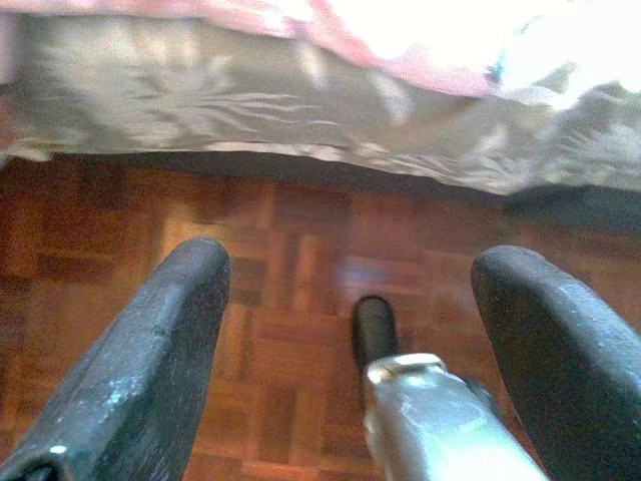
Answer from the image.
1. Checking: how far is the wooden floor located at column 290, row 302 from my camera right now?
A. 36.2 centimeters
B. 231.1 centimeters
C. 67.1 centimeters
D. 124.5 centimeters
C.
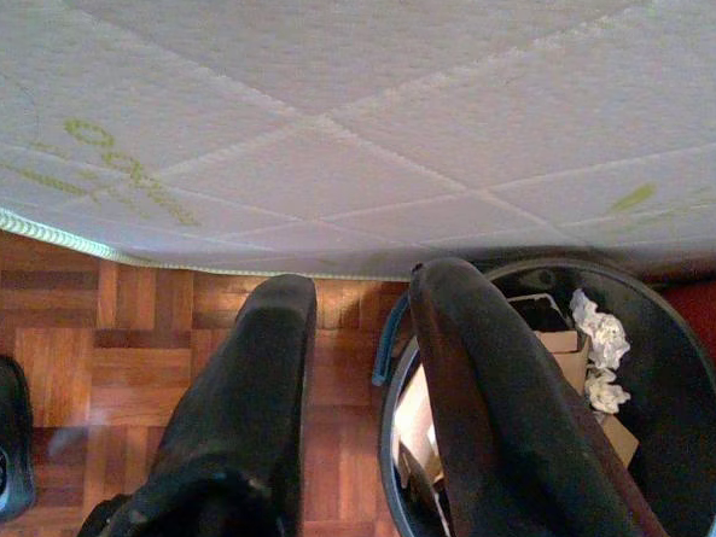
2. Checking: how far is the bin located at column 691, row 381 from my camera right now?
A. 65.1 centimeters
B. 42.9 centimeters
B.
